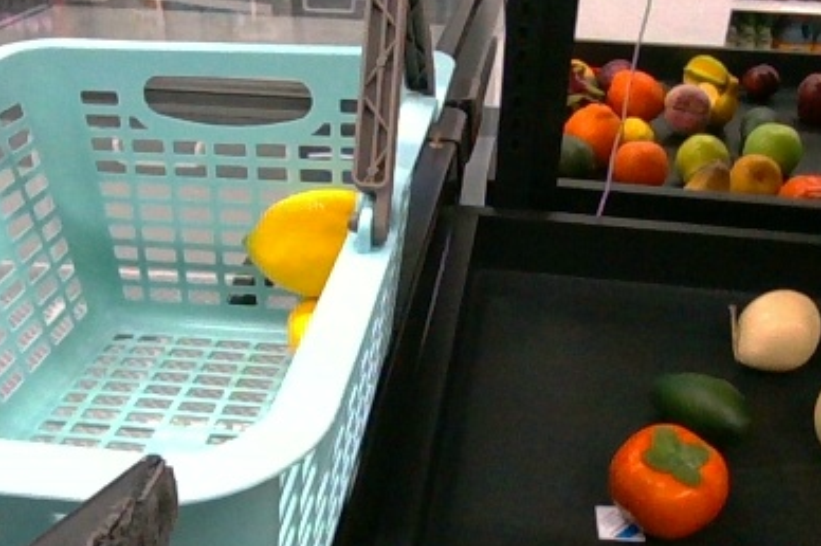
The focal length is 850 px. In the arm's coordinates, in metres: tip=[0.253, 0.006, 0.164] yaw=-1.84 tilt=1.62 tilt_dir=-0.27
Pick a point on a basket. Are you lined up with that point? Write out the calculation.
Basket: pixel (79, 460)
Spot straight below the gripper: below the image
Error right in the image ≈ -0.085 m
Error up in the image ≈ 0.068 m
Image right, in the arm's axes = (cos(yaw), sin(yaw)) = (cos(-1.84), sin(-1.84)) = (-0.266, -0.964)
Image up, in the arm's axes = (-sin(yaw), cos(yaw)) = (0.964, -0.266)
Move = error right × image right + error up × image up = -0.085 × (-0.266, -0.964) + 0.068 × (0.964, -0.266) = (0.088, 0.064) m
Goal = tip + move = (0.253, 0.006) + (0.088, 0.064) = (0.341, 0.070) m
Length of the move = √(0.088² + 0.064²) = 0.109 m
Lined up (within 0.02 m)? 0.109 ≥ 0.02, so no
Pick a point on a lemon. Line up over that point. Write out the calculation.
Lemon: pixel (305, 240)
Spot straight below the gripper: below the image
Error right in the image ≈ -0.078 m
Error up in the image ≈ 0.364 m
Image right, in the arm's axes = (cos(yaw), sin(yaw)) = (cos(-1.84), sin(-1.84)) = (-0.266, -0.964)
Image up, in the arm's axes = (-sin(yaw), cos(yaw)) = (0.964, -0.266)
Move = error right × image right + error up × image up = -0.078 × (-0.266, -0.964) + 0.364 × (0.964, -0.266) = (0.372, -0.022) m
Goal = tip + move = (0.253, 0.006) + (0.372, -0.022) = (0.625, -0.016) m
Length of the move = √(0.372² + (-0.022)²) = 0.373 m
Lined up to begin with (within 0.02 m)? 0.373 ≥ 0.02, so no
